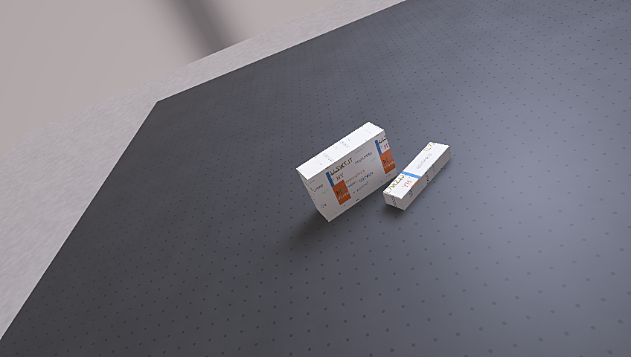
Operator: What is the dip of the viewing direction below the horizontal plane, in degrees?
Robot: 35°
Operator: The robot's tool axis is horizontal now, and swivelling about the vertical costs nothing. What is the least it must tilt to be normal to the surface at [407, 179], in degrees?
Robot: 90°
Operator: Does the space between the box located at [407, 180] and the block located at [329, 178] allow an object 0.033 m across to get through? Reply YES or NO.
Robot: NO
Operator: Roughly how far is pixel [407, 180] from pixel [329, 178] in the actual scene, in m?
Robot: 0.074 m
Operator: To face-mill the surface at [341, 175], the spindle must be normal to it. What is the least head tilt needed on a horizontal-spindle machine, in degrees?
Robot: 0°
